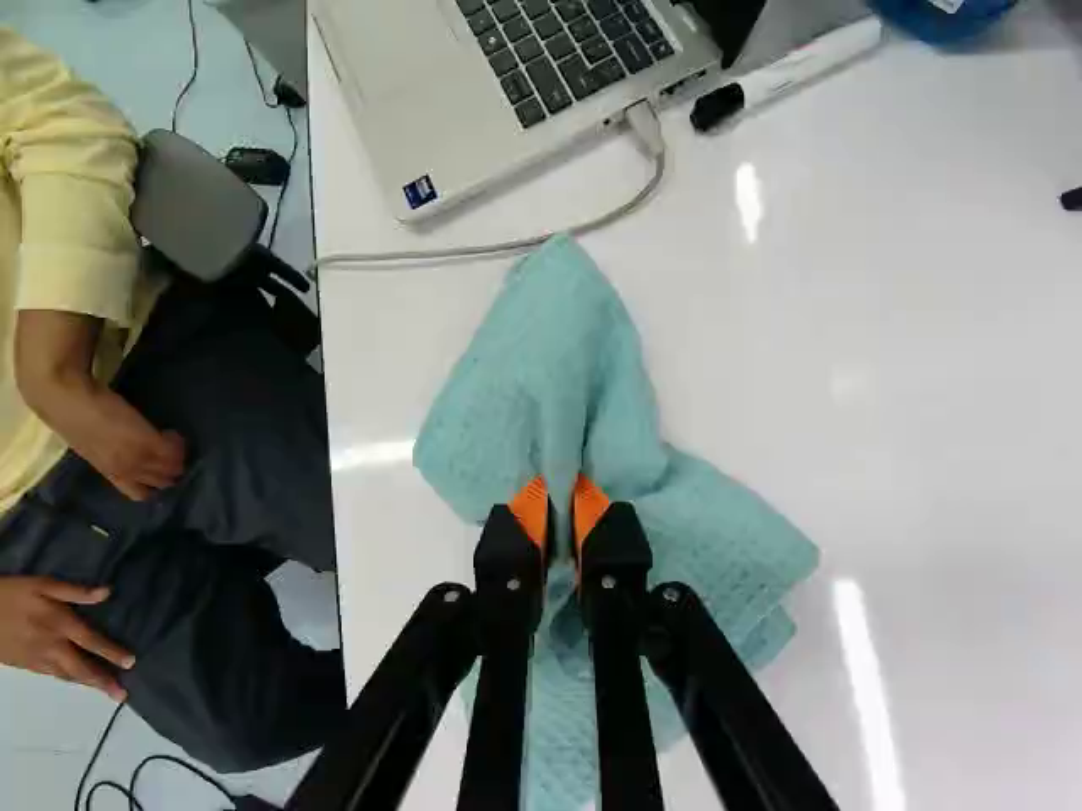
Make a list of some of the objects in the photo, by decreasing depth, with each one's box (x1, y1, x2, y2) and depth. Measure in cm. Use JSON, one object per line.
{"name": "small black object", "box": [272, 76, 306, 110], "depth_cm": 122.8}
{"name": "small black object", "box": [223, 147, 291, 186], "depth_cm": 117.9}
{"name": "gray office chair", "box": [130, 130, 320, 355], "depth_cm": 35.3}
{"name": "small black object", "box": [478, 30, 505, 56], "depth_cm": 25.2}
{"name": "small black object", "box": [504, 15, 531, 42], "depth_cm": 25.2}
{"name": "silver laptop", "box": [313, 0, 720, 221], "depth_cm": 25.1}
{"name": "small black object", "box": [489, 49, 517, 76], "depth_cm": 24.9}
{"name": "small black object", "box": [514, 37, 543, 64], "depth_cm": 24.8}
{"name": "small black object", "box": [546, 34, 575, 61], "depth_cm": 24.6}
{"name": "small black object", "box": [500, 71, 533, 105], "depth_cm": 24.5}
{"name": "small black object", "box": [516, 96, 546, 128], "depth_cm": 24.1}
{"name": "small black object", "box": [527, 59, 571, 115], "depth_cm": 24.1}
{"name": "small black object", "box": [614, 34, 653, 74], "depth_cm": 23.8}
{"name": "grey cable", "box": [306, 149, 666, 279], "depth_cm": 23.3}
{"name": "small black object", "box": [690, 83, 746, 133], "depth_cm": 22.8}

